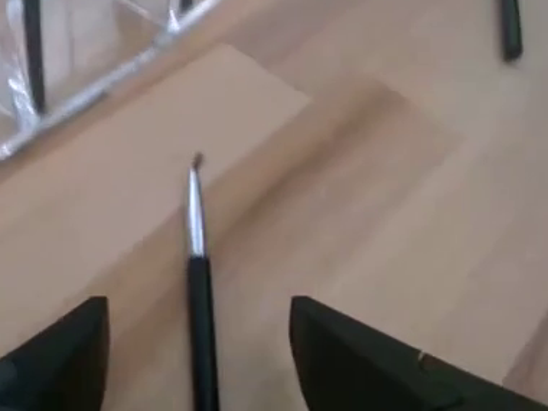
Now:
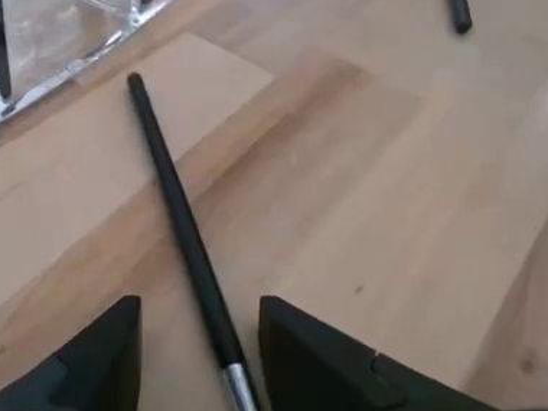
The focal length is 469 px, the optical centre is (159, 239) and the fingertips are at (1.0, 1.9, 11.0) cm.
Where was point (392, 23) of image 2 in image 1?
[440, 44]
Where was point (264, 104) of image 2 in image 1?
[299, 129]
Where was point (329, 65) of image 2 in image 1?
[369, 90]
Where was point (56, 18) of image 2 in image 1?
[93, 21]
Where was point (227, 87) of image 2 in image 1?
[262, 107]
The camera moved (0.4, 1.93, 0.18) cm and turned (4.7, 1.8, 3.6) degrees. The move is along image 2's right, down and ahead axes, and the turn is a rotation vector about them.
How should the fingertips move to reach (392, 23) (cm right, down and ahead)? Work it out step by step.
Match in image 1: (440, 44)
Lens distortion: small
Corrected for the turn = (440, 44) rotated by (-4.7, -1.8, -3.6) degrees = (401, 75)
Shift in y = 75 − 23 = 52 px
Pixels from centre = 75 − 239 = -164 px
Depth = (focal length × move down − pixels from centre × move ahead) ÷ shift = (469 × 1.93 − (-164) × 0.18) ÷ 52 = (905.17 − (-29.52)) ÷ 52 = 934.69 ÷ 52 = 18.0 cm
Right of the camera ≈ 9.1 cm
Down from the camera ≈ -8.4 cm
From the fingertips = (right, down, depth) − fingertips = (9.1, -8.4, 18.0) − (1.0, 1.9, 11.0) = (8.1, -10.3, 7.0) cm
Is that point where the fingertips would close? no
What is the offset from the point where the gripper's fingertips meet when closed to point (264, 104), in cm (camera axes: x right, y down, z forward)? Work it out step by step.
Match in image 1: (299, 129)
Lens distortion: small
Corrected for the turn = (299, 129) rotated by (-4.7, -1.8, -3.6) degrees = (275, 162)
Shift in y = 162 − 104 = 58 px
Pixels from centre = 162 − 239 = -77 px
Depth = (focal length × move down − pixels from centre × move ahead) ÷ shift = (469 × 1.93 − (-77) × 0.18) ÷ 58 = (905.17 − (-13.86)) ÷ 58 = 919.03 ÷ 58 = 15.8 cm
Right of the camera = (x − centre x) × depth ÷ focal length = (264 − 159) × 15.8 ÷ 469 = 3.5 cm
Down from the camera = (y − centre y) × depth ÷ focal length = (104 − 239) × 15.8 ÷ 469 = -4.5 cm
From the fingertips = (right, down, depth) − fingertips = (3.5, -4.5, 15.8) − (1.0, 1.9, 11.0) = (2.5, -6.4, 4.8) cm
Is that point where the fingertips would close? no
